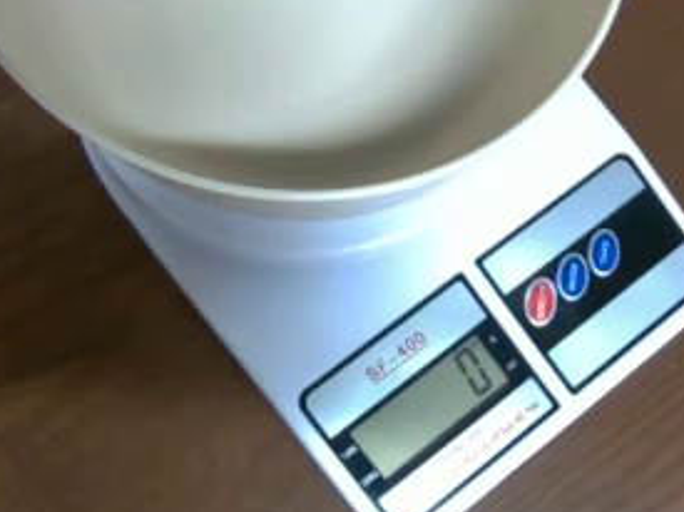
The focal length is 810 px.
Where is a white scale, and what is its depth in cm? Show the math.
Location: (436, 321)
Endpoints: (237, 360), (588, 90)
Size in the image = sqrt((588 - 237)**2 + (360 - 90)**2) = 443 px
Real size ~ 15.1 cm
Distance = focal length * real size / size in the image = 810 * 15.1 / 443 = 27.6 cm
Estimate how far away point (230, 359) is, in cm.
27.1
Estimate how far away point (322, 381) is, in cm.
25.4
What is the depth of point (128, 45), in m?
0.236
